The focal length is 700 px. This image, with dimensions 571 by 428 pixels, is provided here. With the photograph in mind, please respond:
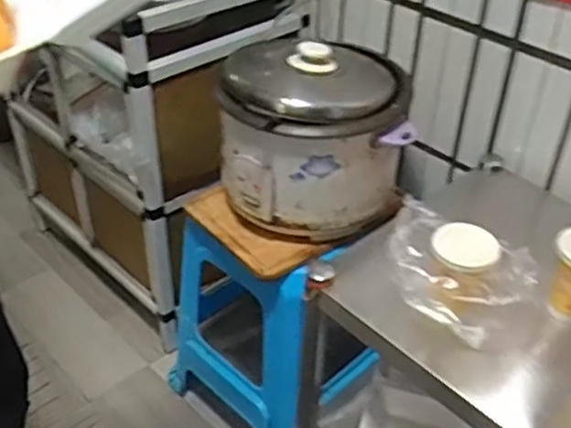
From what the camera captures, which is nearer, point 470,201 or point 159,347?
point 470,201

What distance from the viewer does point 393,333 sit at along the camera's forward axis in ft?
2.80

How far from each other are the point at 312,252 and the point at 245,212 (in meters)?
0.12

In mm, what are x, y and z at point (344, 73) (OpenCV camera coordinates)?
(89, -213, 1051)

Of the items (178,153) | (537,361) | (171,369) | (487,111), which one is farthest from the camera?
(171,369)

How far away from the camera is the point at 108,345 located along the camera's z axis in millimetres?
1535

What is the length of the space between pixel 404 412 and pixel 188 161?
0.59 metres

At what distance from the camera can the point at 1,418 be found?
3.929 ft

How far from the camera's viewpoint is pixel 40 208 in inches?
69.72

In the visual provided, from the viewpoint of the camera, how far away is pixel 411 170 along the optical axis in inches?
51.12

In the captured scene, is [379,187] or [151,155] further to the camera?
[151,155]

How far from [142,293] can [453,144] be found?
2.430ft

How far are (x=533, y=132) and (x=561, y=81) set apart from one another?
97mm

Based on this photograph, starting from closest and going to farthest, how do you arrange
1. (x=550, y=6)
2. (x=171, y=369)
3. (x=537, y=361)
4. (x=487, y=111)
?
(x=537, y=361)
(x=550, y=6)
(x=487, y=111)
(x=171, y=369)

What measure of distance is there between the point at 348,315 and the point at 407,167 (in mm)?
494

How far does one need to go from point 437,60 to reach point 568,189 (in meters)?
0.30

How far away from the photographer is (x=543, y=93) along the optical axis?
103.7cm

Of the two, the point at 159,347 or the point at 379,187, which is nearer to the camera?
the point at 379,187

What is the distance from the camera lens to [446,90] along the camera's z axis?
3.819 ft

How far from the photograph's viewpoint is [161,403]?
1422 mm

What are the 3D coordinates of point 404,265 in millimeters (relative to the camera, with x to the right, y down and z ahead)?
(141, 61, 824)

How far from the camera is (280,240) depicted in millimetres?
1102

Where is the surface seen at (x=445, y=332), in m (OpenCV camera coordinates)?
(0.197, 0.146, 0.853)
